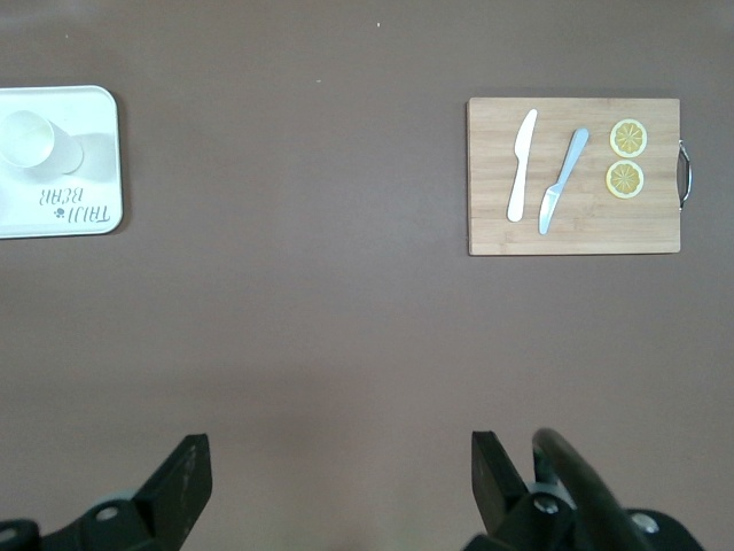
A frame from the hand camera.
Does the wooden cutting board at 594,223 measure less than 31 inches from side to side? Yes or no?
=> Yes.
